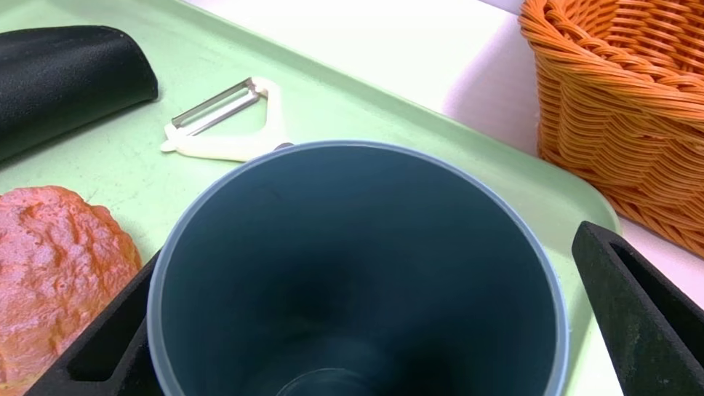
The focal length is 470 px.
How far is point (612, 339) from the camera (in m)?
0.100
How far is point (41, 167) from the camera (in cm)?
22.5
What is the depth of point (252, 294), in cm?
12.5
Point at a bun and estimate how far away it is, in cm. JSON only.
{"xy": [6, 284], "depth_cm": 13.0}
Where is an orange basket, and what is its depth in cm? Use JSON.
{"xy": [681, 103], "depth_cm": 16.0}
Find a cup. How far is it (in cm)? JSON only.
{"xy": [354, 321], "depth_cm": 15.3}
